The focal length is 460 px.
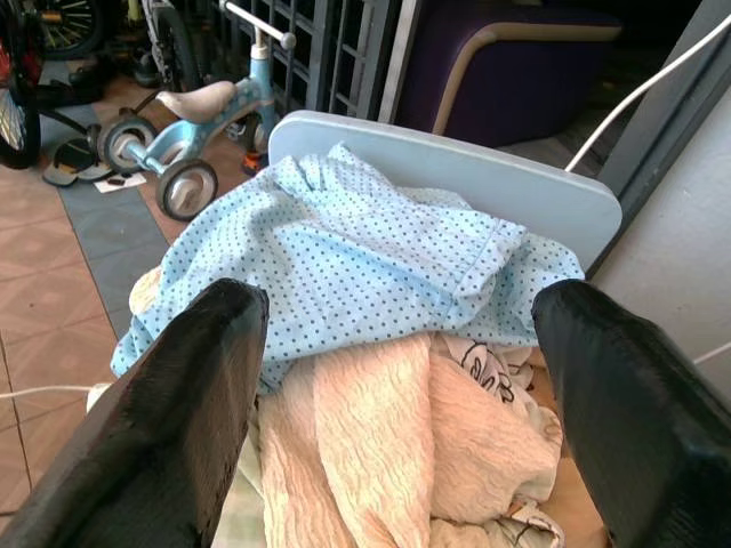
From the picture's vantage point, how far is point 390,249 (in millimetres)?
283

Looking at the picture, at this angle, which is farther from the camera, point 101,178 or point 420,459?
point 101,178

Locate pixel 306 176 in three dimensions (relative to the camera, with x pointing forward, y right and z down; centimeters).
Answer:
(36.7, -4.9, -7.5)

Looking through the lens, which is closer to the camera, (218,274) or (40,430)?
(218,274)

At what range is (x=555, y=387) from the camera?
3.80 inches

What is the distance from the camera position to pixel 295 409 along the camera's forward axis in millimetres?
244

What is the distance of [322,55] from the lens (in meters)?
1.217

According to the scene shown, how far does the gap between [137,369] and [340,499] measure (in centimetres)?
17.0

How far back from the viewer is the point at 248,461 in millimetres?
217

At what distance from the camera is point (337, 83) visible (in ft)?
4.138

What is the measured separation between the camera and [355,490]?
211 millimetres

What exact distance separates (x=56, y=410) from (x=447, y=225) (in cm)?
84.7

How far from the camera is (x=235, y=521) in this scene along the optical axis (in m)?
0.200

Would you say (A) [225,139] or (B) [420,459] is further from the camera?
(A) [225,139]

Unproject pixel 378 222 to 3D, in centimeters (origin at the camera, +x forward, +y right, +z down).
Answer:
(30.8, 0.8, -3.2)

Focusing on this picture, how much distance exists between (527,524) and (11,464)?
863mm

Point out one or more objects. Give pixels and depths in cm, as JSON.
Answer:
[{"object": "peach towel", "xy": [366, 446], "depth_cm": 22.3}, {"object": "blue dotted garment", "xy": [355, 263], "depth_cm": 27.5}]

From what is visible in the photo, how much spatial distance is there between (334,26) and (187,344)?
51.02 inches
